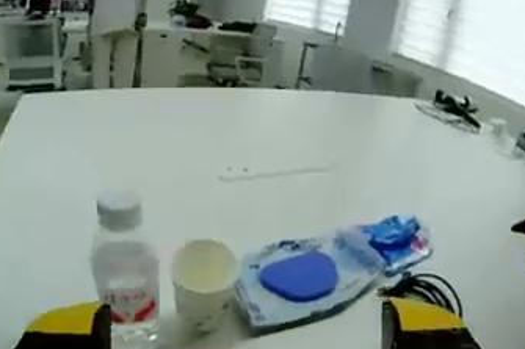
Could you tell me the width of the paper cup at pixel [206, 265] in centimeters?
5.3 cm
